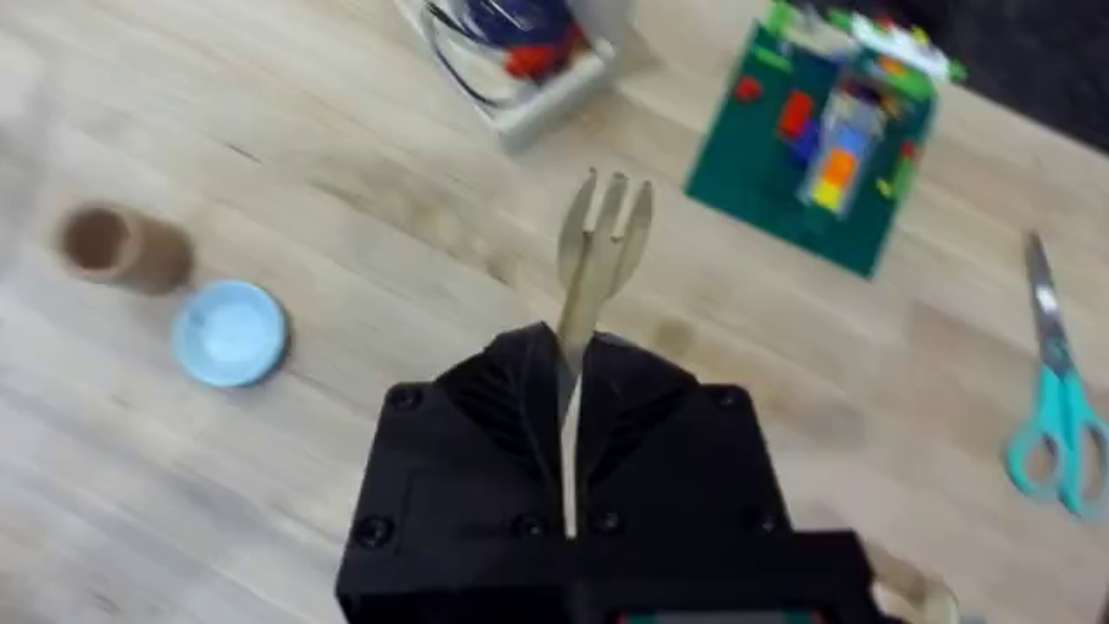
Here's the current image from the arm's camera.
Grasp planning: width of the light-blue dish at (231, 335)?
The estimated width of the light-blue dish at (231, 335) is 8.6 centimetres.
What's the camera's distance to the container at (104, 245)?
From the lens, the container at (104, 245) is about 46.3 centimetres away.
please estimate depth for the light-blue dish at (231, 335)
From the look of it, the light-blue dish at (231, 335) is 47.8 centimetres from the camera.
